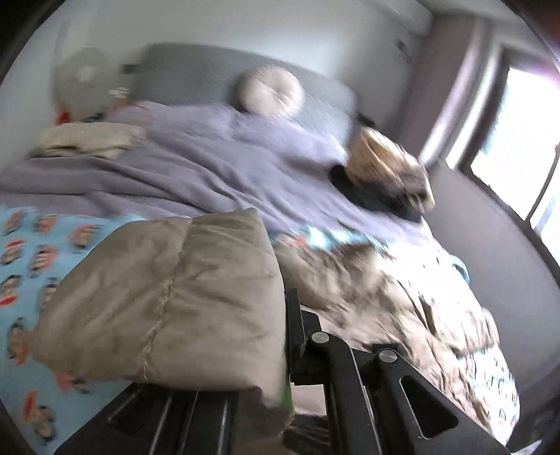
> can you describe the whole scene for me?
it's a bedroom with an unmade bed, with a rumpled greyish-purple cover and a blue patterned sheet. a beige garment or cloth is bunched up close to the camera, with more clothes lying behind it and dark gripper parts at the bottom. there's a bright window on the right.
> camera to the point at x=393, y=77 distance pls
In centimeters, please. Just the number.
120.6
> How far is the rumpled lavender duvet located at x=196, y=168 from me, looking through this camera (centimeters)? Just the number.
53.5
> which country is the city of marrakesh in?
marrakesh is in morocco.
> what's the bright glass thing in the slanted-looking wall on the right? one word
window
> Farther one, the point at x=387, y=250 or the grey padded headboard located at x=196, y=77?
grey padded headboard located at x=196, y=77
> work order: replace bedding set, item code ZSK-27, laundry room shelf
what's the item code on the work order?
the item code is ZSK-27.
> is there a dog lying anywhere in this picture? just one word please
no
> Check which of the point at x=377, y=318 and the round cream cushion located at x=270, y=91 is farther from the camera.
round cream cushion located at x=270, y=91
